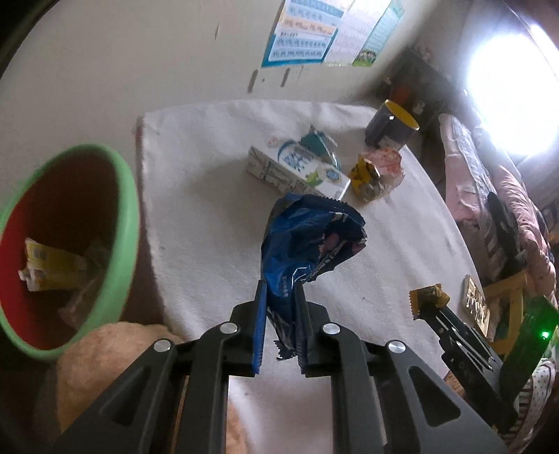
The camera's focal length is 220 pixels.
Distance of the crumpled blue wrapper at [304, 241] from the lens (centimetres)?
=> 12.8
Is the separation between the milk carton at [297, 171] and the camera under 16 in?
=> Yes
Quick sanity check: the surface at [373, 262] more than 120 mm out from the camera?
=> Yes
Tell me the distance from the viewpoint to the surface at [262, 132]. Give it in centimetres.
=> 27.7
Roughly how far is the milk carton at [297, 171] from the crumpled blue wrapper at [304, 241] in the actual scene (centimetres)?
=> 10.6
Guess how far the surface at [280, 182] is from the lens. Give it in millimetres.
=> 225
